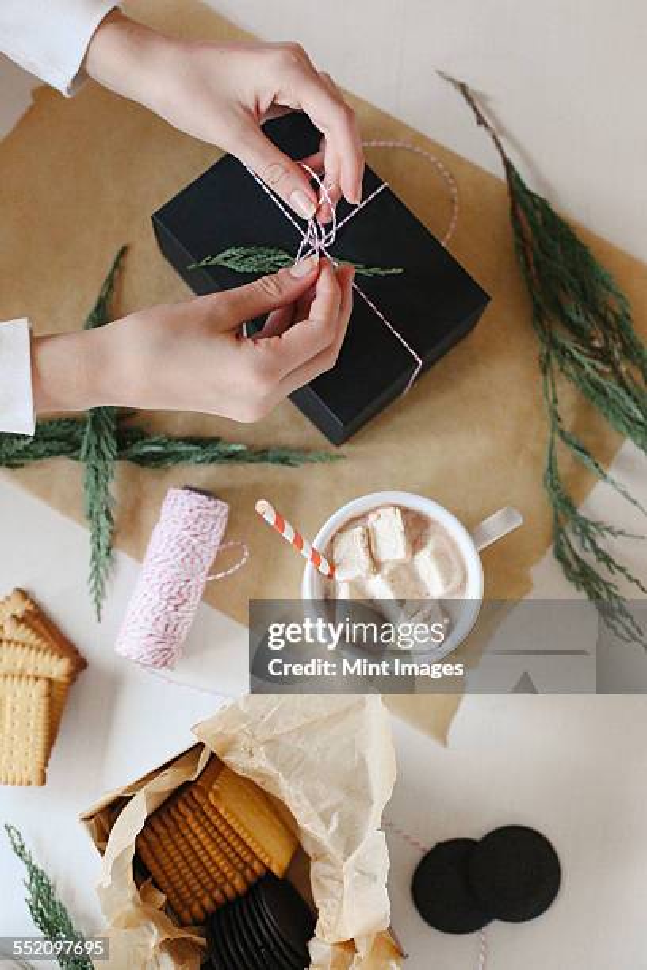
Input: How distant is the pink and white twine spool at column 173, row 577 from the green evergreen sprig at column 100, row 458? I need it in centimeters.
Output: about 7.9 cm
Input: Between the black gift box at column 365, row 241 and the white mug at column 454, row 531, how far is it? I need it in centimeters.
Output: about 15.7 cm
Input: What's the distance between point column 5, row 298 and point column 387, row 626? I need it in centimeters.
Output: about 27.4 cm
Input: Find the distance between point column 387, row 626 and the camera. I need it in centimeters.
Output: about 82.3 cm
Input: Need depth of the white mug from the camera. I need it in centimeters.
Output: about 81.0 cm
Input: What's the depth to the pink and white twine spool at column 173, row 577? I need it in centimeters.
Output: about 82.4 cm
Input: What's the distance to point column 202, row 357 from the camera position? I need it in centimeters.
Output: about 73.3 cm
Input: Estimate the distance from the camera to the black gift box. I need it in centimeters.
Output: about 83.2 cm
